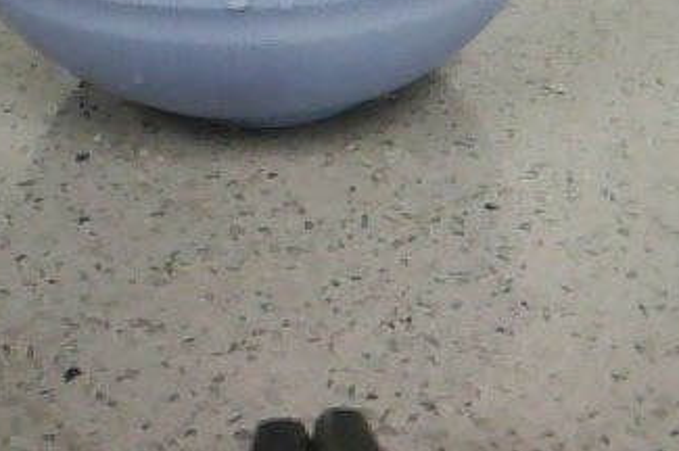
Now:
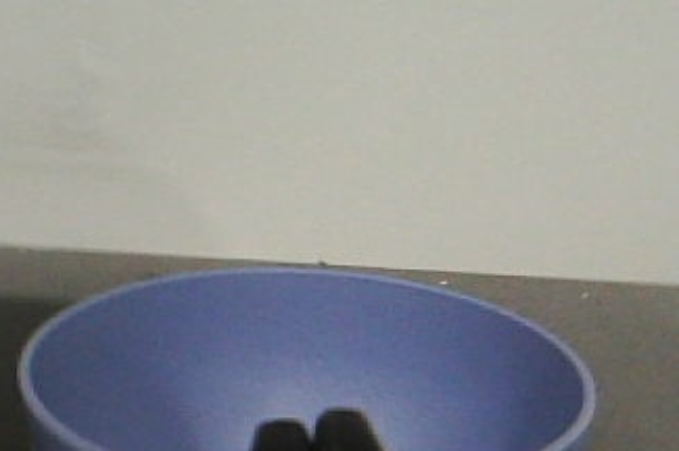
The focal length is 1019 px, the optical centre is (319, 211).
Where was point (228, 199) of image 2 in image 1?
out of view
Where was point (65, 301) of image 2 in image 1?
out of view
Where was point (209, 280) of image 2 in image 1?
out of view
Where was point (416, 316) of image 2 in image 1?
out of view
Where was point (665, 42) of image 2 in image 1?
out of view
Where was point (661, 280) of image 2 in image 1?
out of view
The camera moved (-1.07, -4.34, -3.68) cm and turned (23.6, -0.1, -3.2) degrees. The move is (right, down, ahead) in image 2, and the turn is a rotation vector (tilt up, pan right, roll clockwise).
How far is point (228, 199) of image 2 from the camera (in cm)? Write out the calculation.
In image 1: out of view, so can't triangulate
Depth by eye ≈ 59.8 cm
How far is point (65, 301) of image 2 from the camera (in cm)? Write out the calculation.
In image 1: out of view, so can't triangulate
Depth by eye ≈ 50.4 cm
